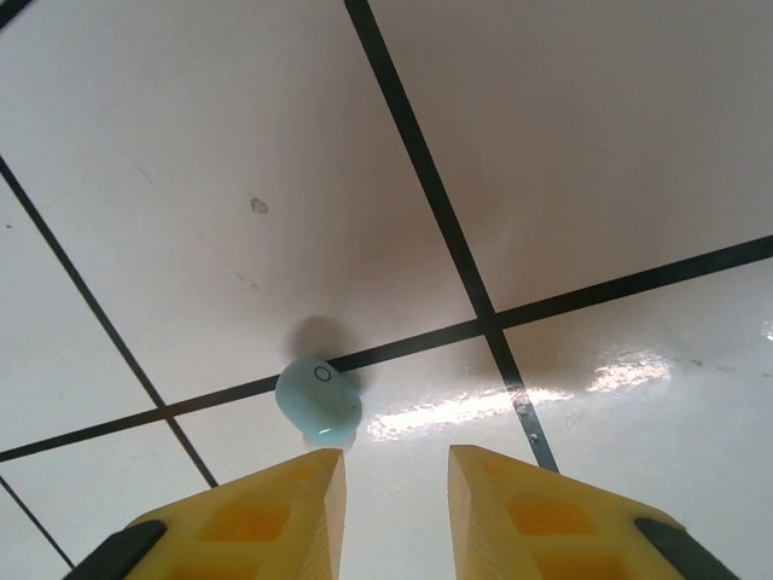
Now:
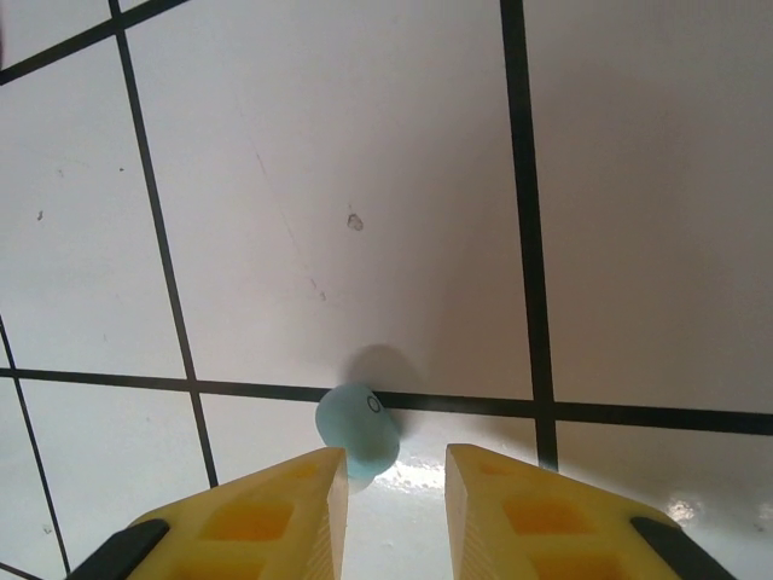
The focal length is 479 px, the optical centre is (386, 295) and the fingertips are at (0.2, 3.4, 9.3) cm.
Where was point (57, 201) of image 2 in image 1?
out of view
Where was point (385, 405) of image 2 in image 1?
[340, 370]
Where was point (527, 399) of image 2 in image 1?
[471, 319]
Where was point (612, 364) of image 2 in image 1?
[537, 262]
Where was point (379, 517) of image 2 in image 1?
[380, 470]
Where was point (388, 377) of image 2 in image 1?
[333, 343]
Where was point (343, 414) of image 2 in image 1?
[300, 392]
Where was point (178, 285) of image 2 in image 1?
[113, 323]
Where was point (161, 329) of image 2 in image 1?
[113, 369]
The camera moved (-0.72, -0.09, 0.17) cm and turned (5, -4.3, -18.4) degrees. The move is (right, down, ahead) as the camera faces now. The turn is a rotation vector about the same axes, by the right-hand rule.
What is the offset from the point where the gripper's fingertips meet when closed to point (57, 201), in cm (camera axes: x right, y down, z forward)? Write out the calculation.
Match in image 1: out of view, so can't triangulate
Depth by eye ≈ 15.1 cm
Right of the camera = (x - centre x) × depth / focal length = (57 - 386) × 15.1 / 479 = -10.4 cm
Down from the camera = (y - centre y) × depth / focal length = (201 - 295) × 15.1 / 479 = -3.0 cm
From the fingertips = (right, down, depth) - fingertips = (-10.4, -3.0, 15.1) - (0.2, 3.4, 9.3) = (-10.6, -6.4, 5.8) cm
Between the fingers? no
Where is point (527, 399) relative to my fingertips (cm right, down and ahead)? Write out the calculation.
Match in image 1: (471, 319)
Lens distortion: small
Without the rotation = (471, 319) rotated by (-5, 4.3, 18.4) degrees = (490, 393)
Shift in x = 490 - 527 = -37 px
Pixels from centre = 490 - 386 = 104 px
Depth = (focal length × move right - pixels from centre × move ahead) / shift = (479 × (-0.72) - 104 × 0.17) / (-37) = (-344.88 - 17.68) / (-37) = -362.56 / (-37) = 9.8 cm
Right of the camera = (x - centre x) × depth / focal length = (527 - 386) × 9.8 / 479 = 2.9 cm
Down from the camera = (y - centre y) × depth / focal length = (399 - 295) × 9.8 / 479 = 2.1 cm
From the fingertips = (right, down, depth) - fingertips = (2.9, 2.1, 9.8) - (0.2, 3.4, 9.3) = (2.7, -1.3, 0.5) cm
Between the fingers? maybe
